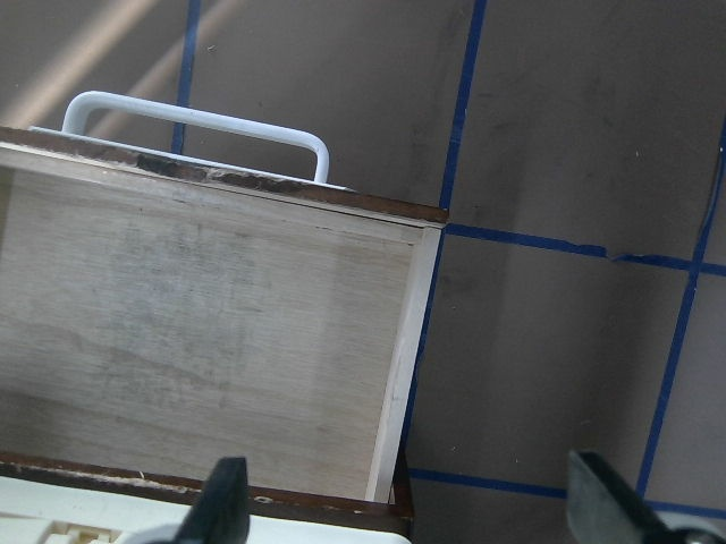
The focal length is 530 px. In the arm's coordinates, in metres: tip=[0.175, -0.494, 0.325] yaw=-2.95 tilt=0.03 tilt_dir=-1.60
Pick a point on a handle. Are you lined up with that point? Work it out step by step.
Handle: at (89, 101)
Spot straight below the gripper: (383, 334)
Error right in the picture ≈ -0.179 m
Error up in the picture ≈ 0.156 m
Picture right, in the arm's axes = (cos(yaw), sin(yaw)) = (cos(-2.95), sin(-2.95)) = (-0.982, -0.190)
Picture up, in the arm's axes = (-sin(yaw), cos(yaw)) = (0.190, -0.982)
Move = error right · picture right + error up · picture up = -0.179 · (-0.982, -0.190) + 0.156 · (0.190, -0.982) = (0.205, -0.119) m
Goal = tip + move = (0.175, -0.494) + (0.205, -0.119) = (0.380, -0.613) m
Length of the move = √(0.205² + (-0.119)²) = 0.237 m
Lined up (within 0.02 m)? 0.237 ≥ 0.02, so no
